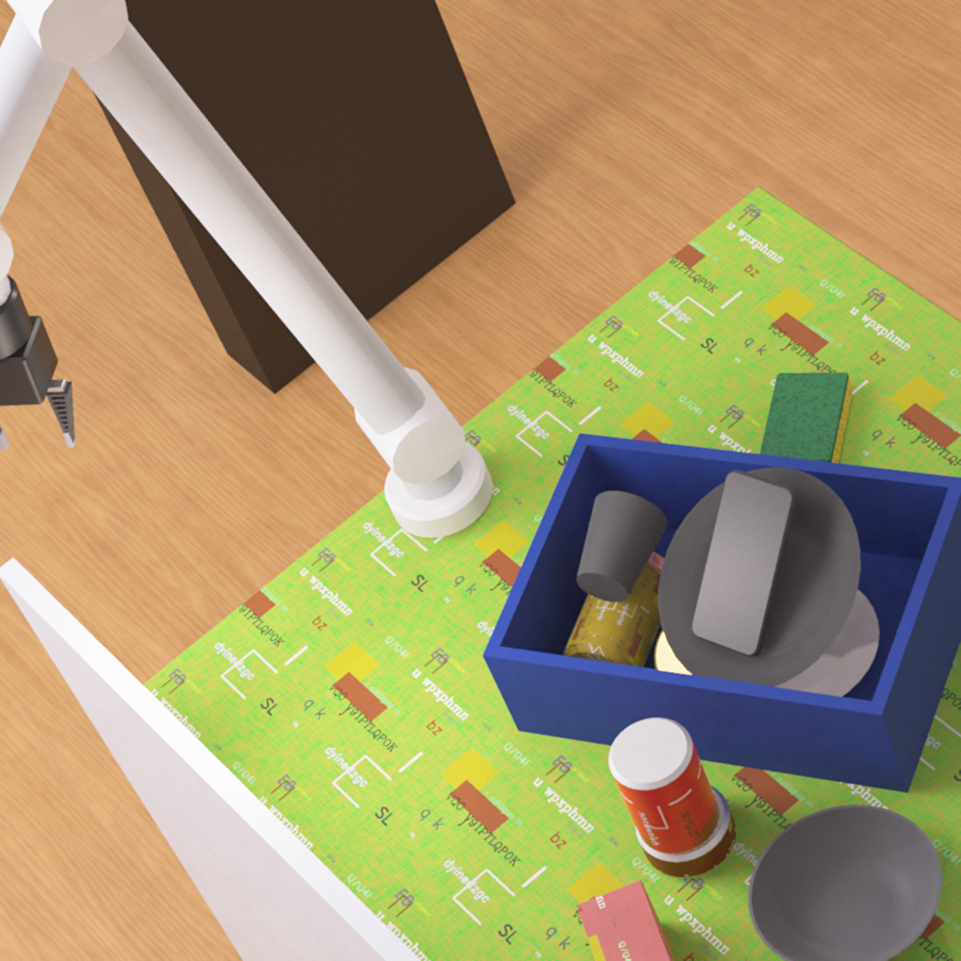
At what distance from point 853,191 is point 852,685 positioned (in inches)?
54.31

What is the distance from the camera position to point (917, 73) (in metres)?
4.456

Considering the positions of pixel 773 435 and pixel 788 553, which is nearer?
pixel 788 553

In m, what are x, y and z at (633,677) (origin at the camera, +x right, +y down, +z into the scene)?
(0.135, 0.174, 3.043)

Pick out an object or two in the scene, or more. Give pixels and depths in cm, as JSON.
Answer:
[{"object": "sponge", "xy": [807, 416], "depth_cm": 330.2}, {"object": "bowl", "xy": [845, 886], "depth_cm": 298.3}]

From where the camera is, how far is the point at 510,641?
312.9cm

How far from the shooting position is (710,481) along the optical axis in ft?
10.521

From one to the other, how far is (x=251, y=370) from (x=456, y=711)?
1282 millimetres

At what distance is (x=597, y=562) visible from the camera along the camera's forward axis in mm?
3126

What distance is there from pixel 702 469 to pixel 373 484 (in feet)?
3.701

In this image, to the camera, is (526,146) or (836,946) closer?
(836,946)

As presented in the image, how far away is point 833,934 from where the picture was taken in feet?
9.699

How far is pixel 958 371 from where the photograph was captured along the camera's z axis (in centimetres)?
331.9

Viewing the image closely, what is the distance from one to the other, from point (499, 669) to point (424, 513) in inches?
11.06

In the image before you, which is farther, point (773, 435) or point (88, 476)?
point (88, 476)

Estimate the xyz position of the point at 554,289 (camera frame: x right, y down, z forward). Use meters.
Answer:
(0.095, -0.243, 4.395)

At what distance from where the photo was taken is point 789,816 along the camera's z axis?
3050 mm

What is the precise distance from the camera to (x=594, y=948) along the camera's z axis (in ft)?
9.633
